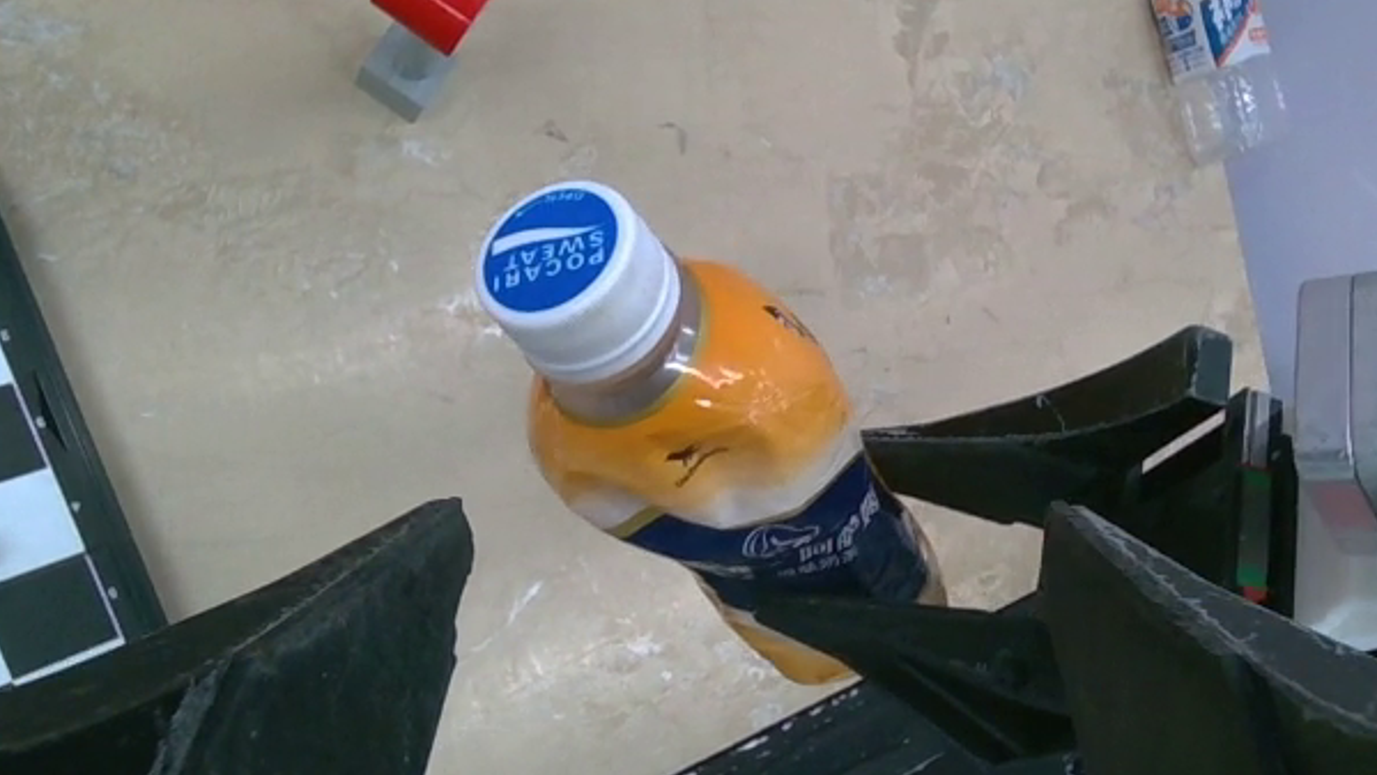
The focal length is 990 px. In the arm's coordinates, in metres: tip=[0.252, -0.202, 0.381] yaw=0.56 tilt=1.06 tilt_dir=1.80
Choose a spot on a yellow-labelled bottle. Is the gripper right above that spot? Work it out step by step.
Yellow-labelled bottle: at (695, 438)
Where the gripper would land: (635, 508)
Offset right in the picture ≈ 0.006 m
Offset up in the picture ≈ 0.014 m
Picture right, in the arm's axes = (cos(yaw), sin(yaw)) = (cos(0.56), sin(0.56)) = (0.847, 0.531)
Picture up, in the arm's axes = (-sin(yaw), cos(yaw)) = (-0.531, 0.847)
Move = offset right · picture right + offset up · picture up = 0.006 · (0.847, 0.531) + 0.014 · (-0.531, 0.847) = (-0.002, 0.015) m
New position = tip + move = (0.252, -0.202) + (-0.002, 0.015) = (0.250, -0.187) m
Length of the move = √((-0.002)² + 0.015²) = 0.015 m
Lined up (within 0.02 m)? 0.015 < 0.02, so yes
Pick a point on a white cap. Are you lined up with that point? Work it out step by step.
White cap: at (573, 267)
Where the gripper would land: (635, 508)
Offset right in the picture ≈ -0.023 m
Offset up in the picture ≈ 0.039 m
Picture right, in the arm's axes = (cos(yaw), sin(yaw)) = (cos(0.56), sin(0.56)) = (0.847, 0.531)
Picture up, in the arm's axes = (-sin(yaw), cos(yaw)) = (-0.531, 0.847)
Move = offset right · picture right + offset up · picture up = -0.023 · (0.847, 0.531) + 0.039 · (-0.531, 0.847) = (-0.040, 0.021) m
New position = tip + move = (0.252, -0.202) + (-0.040, 0.021) = (0.212, -0.181) m
Length of the move = √((-0.040)² + 0.021²) = 0.045 m
Lined up (within 0.02 m)? 0.045 ≥ 0.02, so no
